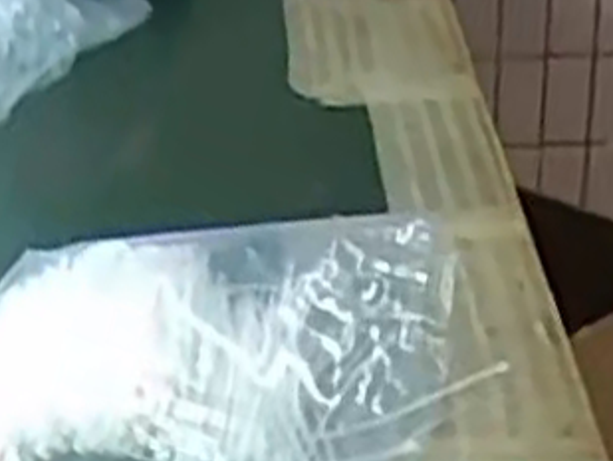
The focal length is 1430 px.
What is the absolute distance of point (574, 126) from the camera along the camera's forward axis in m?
1.568

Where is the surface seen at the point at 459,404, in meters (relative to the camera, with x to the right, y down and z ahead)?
(0.064, 0.073, 0.606)

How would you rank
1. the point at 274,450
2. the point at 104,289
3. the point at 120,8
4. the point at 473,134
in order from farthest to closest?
the point at 120,8 > the point at 473,134 > the point at 104,289 > the point at 274,450

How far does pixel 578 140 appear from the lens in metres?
1.579

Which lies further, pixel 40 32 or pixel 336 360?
pixel 40 32

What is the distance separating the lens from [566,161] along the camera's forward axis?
5.212 ft

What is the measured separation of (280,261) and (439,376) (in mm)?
86

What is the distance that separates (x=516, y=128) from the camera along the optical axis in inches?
61.93

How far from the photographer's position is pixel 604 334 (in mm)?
1220

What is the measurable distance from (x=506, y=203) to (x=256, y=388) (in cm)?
24.5

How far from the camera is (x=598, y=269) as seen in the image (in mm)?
1246

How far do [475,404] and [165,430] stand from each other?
0.134 metres

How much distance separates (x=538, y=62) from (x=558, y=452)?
3.261 feet

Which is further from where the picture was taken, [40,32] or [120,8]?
[120,8]

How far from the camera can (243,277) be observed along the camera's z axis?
2.125ft

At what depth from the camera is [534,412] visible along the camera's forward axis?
59.6 cm

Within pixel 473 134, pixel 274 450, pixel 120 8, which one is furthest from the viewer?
pixel 120 8

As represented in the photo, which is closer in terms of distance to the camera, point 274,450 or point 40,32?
point 274,450

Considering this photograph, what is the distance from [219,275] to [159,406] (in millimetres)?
97

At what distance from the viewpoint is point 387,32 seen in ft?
3.427

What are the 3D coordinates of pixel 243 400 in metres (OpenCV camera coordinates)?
(-0.025, 0.068, 0.568)

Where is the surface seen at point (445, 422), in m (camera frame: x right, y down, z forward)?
(0.058, 0.080, 0.599)
